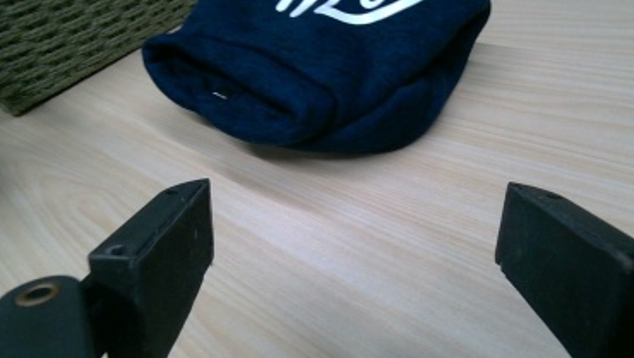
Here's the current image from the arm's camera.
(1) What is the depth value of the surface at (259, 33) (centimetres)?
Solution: 24.9
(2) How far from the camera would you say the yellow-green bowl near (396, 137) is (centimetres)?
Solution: not in view
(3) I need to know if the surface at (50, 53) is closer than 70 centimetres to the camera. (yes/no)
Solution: yes
